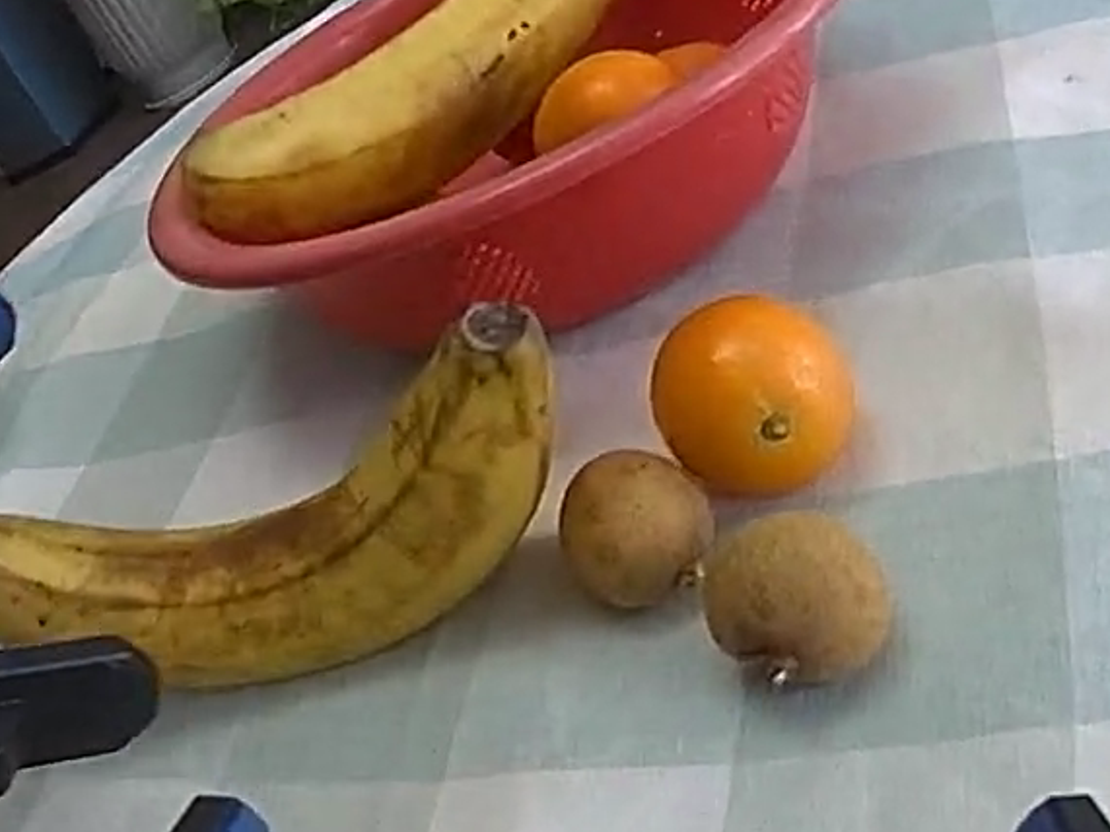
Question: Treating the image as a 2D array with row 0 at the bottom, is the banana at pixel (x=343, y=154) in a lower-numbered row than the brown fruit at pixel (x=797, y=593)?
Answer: No

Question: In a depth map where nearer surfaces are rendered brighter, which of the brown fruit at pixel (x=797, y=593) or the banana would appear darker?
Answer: The banana

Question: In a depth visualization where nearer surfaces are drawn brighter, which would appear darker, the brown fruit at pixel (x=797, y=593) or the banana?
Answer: The banana

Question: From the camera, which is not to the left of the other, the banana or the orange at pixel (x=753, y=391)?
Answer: The orange

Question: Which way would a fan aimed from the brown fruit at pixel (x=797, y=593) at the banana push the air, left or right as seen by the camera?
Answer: Left

